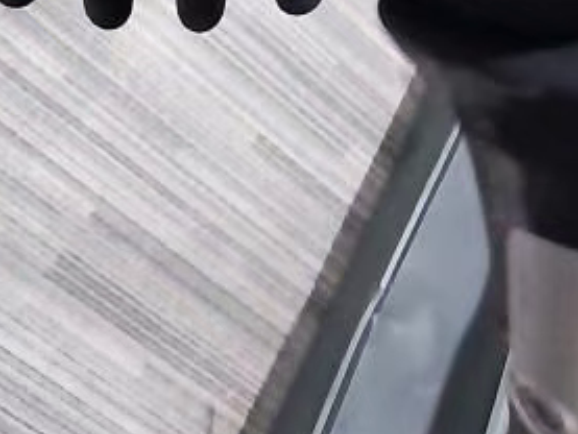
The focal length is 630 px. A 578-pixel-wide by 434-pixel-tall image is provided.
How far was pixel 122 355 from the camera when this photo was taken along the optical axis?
60.6 centimetres

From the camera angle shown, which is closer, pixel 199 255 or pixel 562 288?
pixel 562 288

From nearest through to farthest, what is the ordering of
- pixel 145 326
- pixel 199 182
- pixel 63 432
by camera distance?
pixel 63 432 → pixel 145 326 → pixel 199 182

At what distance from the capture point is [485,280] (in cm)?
69.1

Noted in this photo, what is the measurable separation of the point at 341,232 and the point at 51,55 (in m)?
0.385

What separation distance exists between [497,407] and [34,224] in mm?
476

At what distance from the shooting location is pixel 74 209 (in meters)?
0.597

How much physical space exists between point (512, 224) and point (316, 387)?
1.819ft

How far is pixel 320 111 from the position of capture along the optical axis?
30.48 inches

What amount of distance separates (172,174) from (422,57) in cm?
60.0

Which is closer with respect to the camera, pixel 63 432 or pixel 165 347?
pixel 63 432

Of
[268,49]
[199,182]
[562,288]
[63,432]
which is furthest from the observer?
[268,49]

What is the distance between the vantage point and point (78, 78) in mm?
614

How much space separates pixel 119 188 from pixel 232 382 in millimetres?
231

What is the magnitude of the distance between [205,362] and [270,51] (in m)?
0.363

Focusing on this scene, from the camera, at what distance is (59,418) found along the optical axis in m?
0.568

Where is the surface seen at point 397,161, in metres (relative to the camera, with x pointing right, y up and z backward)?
(0.131, 0.070, -0.817)

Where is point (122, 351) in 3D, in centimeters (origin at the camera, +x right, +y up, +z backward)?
(-16.2, -13.0, -60.7)

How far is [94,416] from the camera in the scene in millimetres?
586

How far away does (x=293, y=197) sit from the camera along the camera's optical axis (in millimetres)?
737

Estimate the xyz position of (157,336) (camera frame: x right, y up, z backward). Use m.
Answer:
(-0.131, -0.119, -0.629)

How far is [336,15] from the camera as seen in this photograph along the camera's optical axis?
80.9cm

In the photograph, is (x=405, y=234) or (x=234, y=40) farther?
(x=234, y=40)
